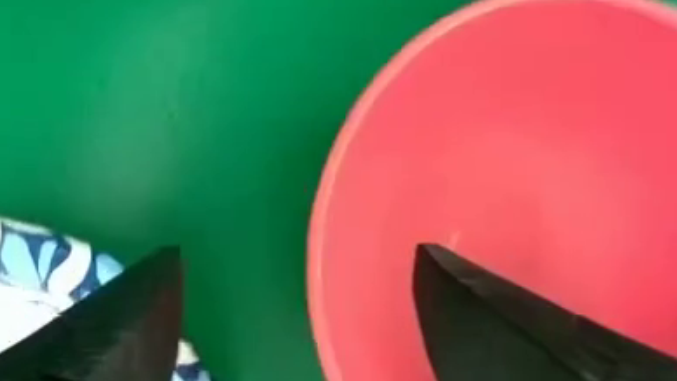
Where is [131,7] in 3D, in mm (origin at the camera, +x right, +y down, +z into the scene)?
(-76, -67, 198)

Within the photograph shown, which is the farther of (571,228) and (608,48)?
(571,228)

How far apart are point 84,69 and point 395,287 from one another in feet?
0.449

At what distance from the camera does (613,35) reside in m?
0.178

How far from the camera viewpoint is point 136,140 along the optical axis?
197 millimetres

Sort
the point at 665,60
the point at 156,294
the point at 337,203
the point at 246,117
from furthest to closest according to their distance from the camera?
the point at 246,117, the point at 665,60, the point at 337,203, the point at 156,294

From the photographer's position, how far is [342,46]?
219 millimetres

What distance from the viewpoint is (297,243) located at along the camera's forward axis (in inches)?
8.28

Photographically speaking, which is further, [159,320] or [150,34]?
[150,34]

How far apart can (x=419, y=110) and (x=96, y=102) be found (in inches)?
4.43

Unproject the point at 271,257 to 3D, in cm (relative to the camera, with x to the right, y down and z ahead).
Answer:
(-2.5, 2.5, 20.7)

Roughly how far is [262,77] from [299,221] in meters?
0.055

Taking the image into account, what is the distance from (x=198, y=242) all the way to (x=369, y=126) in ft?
0.258

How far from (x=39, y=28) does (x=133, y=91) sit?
0.040 metres

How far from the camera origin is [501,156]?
219 mm

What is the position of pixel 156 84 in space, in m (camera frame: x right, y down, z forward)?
(-0.067, -0.039, 0.199)

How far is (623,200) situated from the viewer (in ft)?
0.705

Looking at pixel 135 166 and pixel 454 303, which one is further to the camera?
pixel 135 166

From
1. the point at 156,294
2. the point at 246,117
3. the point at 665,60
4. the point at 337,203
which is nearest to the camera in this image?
the point at 156,294

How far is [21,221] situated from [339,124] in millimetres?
120

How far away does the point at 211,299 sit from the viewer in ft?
0.659

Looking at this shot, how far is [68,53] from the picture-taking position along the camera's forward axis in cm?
19.2

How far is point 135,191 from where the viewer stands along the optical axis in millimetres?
196
